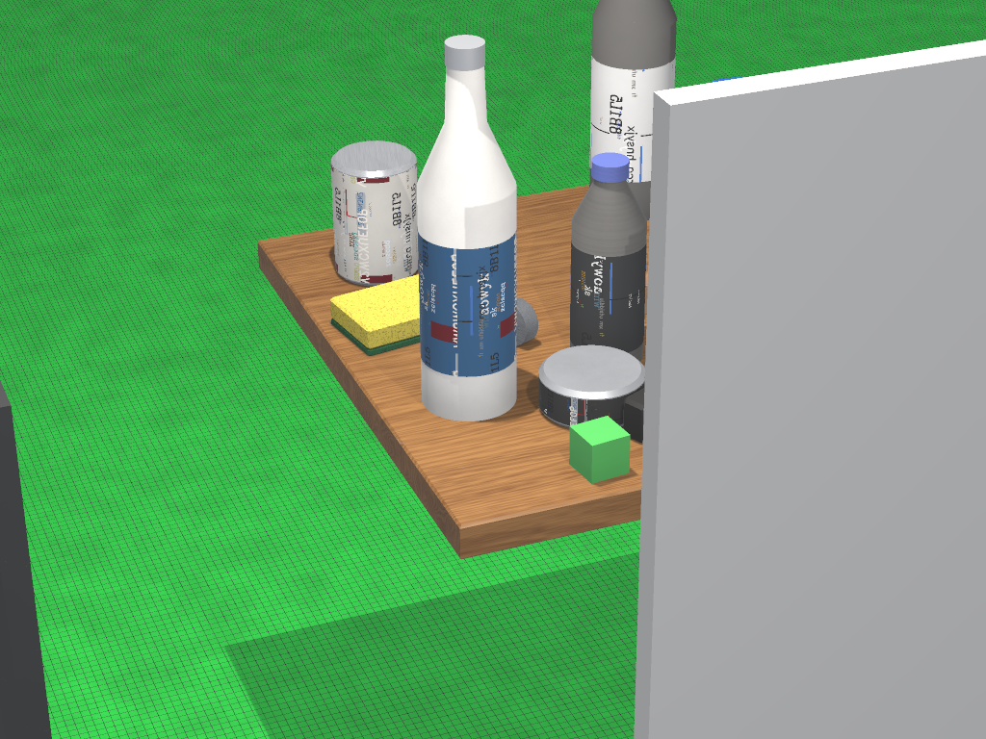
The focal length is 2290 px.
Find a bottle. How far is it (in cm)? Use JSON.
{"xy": [609, 261], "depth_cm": 182.0}
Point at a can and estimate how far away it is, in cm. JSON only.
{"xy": [587, 384], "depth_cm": 177.8}
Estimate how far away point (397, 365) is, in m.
1.88
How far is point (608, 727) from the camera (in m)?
2.44
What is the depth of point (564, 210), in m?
2.14
